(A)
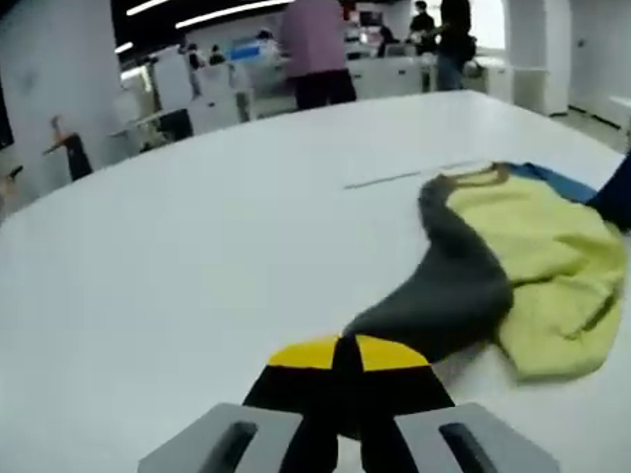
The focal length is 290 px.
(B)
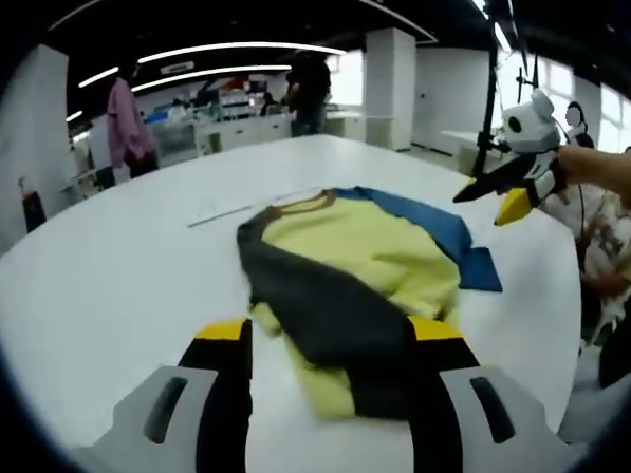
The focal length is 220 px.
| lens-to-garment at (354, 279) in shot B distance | 213 mm. |
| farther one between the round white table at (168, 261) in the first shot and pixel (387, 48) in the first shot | Pixel (387, 48) in the first shot. |
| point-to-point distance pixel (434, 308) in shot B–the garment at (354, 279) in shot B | 82 mm. |
